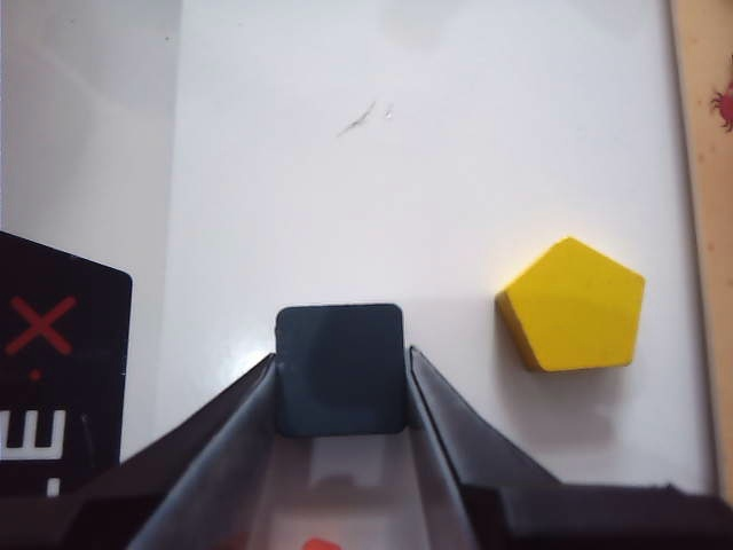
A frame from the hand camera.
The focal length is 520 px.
Based on this photo, what's the distance between point [345, 353] and point [542, 431]?
A) 0.3 inches B) 2.3 inches C) 1.1 inches D) 0.6 inches
Answer:
B
Based on this photo, what's the distance between point [73, 479] and the cube at [339, 369]?
A) 16.7 inches B) 4.2 inches C) 6.6 inches D) 10.5 inches
Answer:
B
Based on this photo, what's the distance between point [123, 356] and point [180, 484]?
A) 21.3 inches B) 9.8 inches C) 4.5 inches D) 2.1 inches
Answer:
C
Based on this photo, what's the distance between point [192, 362] and point [451, 336]?
A) 1.6 inches B) 0.9 inches C) 5.2 inches D) 2.9 inches
Answer:
D
